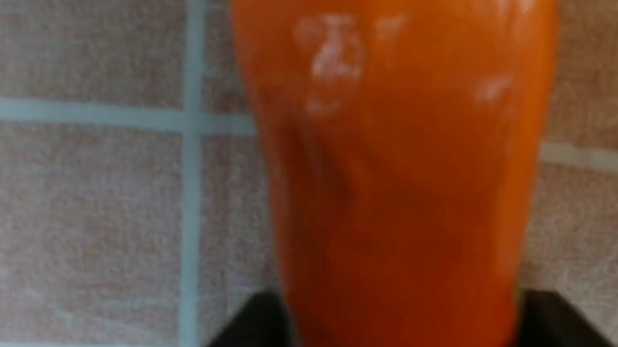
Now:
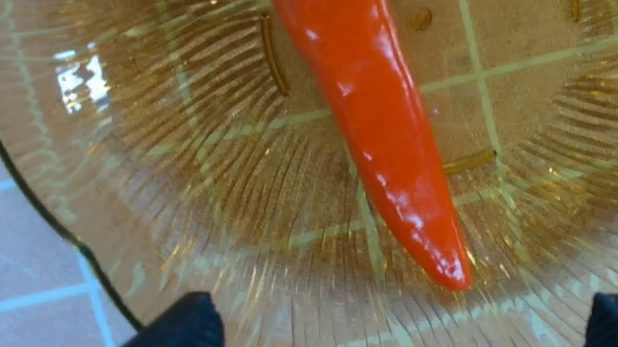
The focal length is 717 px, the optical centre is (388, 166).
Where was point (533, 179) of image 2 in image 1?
out of view
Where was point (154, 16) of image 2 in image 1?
out of view
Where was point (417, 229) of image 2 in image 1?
out of view
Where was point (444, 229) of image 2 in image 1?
out of view
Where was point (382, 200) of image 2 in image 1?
out of view
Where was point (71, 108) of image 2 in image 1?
out of view
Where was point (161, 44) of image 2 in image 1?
out of view
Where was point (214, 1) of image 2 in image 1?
out of view
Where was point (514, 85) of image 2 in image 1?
out of view
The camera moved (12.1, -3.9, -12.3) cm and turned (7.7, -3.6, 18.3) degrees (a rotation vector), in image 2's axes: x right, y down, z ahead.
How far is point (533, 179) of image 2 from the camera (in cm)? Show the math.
In image 1: out of view, so can't triangulate
Depth by eye ≈ 24.1 cm
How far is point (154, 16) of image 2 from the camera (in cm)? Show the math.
In image 1: out of view, so can't triangulate
Depth by eye ≈ 22.7 cm
